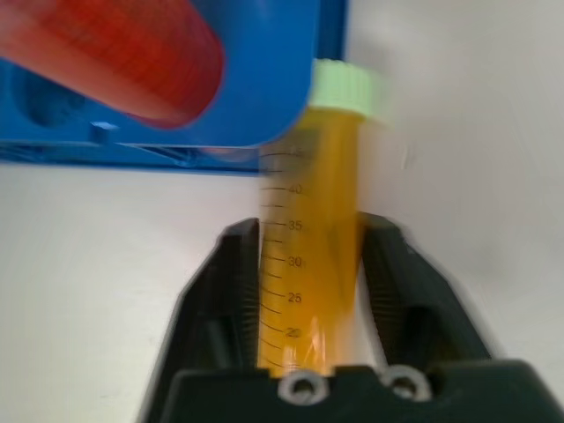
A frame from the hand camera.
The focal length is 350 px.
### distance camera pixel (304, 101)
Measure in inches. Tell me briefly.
Seen from the camera, pixel (304, 101) lies at a depth of 3.0in.

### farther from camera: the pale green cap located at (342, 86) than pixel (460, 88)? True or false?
False.

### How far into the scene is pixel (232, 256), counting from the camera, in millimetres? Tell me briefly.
The range from the camera to pixel (232, 256) is 82mm.

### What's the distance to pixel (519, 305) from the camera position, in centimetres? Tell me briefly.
Pixel (519, 305) has a depth from the camera of 10.2cm.

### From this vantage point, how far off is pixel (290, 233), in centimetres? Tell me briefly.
Pixel (290, 233) sits 8.8cm from the camera.

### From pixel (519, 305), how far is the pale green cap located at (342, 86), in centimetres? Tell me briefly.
The pale green cap located at (342, 86) lies at a distance from pixel (519, 305) of about 8.3cm.

